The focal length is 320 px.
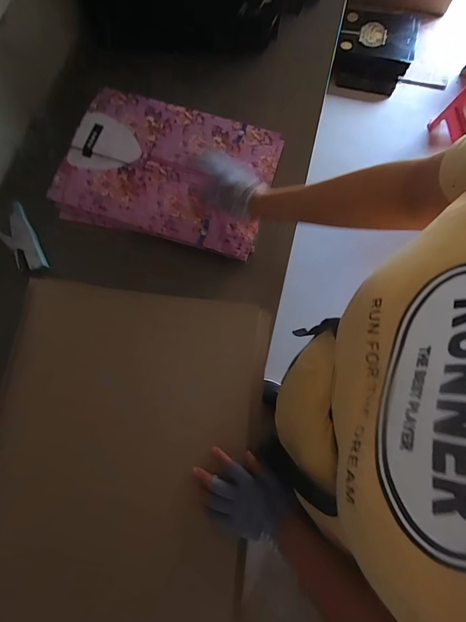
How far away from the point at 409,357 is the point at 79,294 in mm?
654

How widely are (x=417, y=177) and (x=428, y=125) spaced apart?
1.529m

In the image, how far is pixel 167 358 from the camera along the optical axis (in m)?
0.690

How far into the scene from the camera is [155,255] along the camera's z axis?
0.694 m

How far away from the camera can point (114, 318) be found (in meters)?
0.690

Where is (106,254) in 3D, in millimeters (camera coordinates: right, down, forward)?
(-271, -122, 684)

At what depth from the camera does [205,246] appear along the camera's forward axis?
0.594m

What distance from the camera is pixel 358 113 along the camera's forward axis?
5.192ft

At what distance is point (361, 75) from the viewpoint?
59.80 inches

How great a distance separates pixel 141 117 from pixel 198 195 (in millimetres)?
215

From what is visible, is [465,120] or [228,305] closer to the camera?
[228,305]

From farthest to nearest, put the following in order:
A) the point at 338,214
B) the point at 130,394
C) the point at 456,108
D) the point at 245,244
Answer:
the point at 456,108 > the point at 130,394 > the point at 245,244 > the point at 338,214

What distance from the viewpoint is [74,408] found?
610 millimetres

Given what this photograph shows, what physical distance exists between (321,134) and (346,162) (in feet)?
0.633

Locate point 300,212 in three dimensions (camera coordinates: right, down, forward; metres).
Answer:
(0.099, -0.146, 0.470)

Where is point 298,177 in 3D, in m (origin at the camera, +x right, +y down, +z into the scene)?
(0.258, -0.526, 1.255)

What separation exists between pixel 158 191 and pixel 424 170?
443 mm

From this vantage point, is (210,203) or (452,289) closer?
(452,289)

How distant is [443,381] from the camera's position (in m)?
0.164

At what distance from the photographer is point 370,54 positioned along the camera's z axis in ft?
4.848

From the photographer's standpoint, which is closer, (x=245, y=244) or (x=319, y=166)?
(x=245, y=244)

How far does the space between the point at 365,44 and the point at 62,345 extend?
6.050 ft

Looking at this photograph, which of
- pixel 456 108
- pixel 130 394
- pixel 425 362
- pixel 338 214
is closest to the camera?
pixel 425 362
